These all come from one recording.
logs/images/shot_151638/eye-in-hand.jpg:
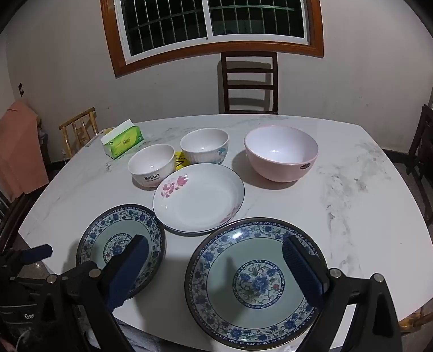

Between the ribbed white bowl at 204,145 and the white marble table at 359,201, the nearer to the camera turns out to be the white marble table.
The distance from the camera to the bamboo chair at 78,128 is one hundred twenty centimetres.
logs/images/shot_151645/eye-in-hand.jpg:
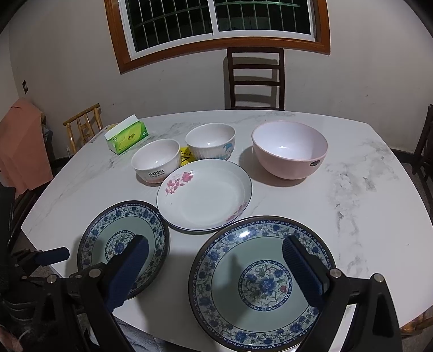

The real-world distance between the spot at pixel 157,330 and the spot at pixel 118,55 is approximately one hundred fifty-seven centimetres.
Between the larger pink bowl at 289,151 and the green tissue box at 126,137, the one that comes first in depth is the larger pink bowl.
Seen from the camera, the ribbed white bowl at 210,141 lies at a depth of forty-four centimetres.
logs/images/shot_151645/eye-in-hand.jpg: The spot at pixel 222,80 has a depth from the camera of one hundred eight centimetres.
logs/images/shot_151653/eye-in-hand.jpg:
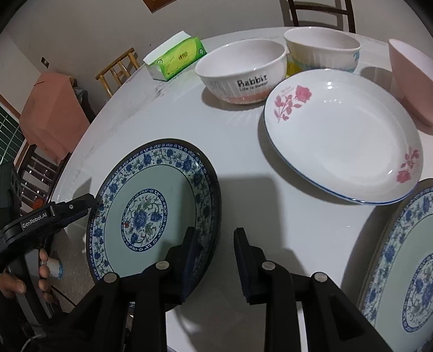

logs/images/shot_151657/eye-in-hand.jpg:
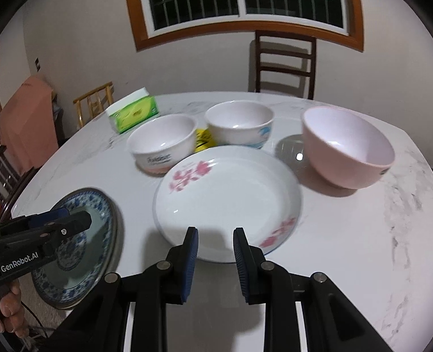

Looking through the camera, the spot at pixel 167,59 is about ninety-nine centimetres away.
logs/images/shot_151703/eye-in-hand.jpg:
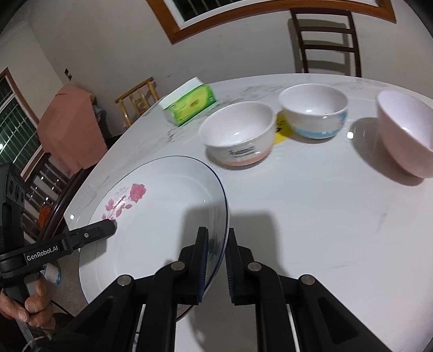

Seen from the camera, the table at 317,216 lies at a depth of seventeen centimetres.
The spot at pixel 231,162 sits twenty-three centimetres from the camera.
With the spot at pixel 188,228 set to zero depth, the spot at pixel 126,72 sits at one hundred seventeen centimetres.
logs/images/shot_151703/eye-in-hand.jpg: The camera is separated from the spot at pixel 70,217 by forty-one centimetres.
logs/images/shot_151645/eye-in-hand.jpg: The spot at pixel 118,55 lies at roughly ninety-six centimetres from the camera.
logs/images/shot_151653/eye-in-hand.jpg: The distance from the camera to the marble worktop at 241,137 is nineteen centimetres.
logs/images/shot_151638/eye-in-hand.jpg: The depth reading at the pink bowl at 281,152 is thirty-nine centimetres.
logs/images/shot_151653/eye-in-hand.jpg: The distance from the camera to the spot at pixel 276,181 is fifteen centimetres.
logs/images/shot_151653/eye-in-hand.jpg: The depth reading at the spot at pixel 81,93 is one hundred fifty-four centimetres.
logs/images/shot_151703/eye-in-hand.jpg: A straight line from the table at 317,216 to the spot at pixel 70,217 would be sixty-five centimetres long.
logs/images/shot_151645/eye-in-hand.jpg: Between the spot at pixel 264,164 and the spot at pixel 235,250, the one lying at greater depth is the spot at pixel 264,164.
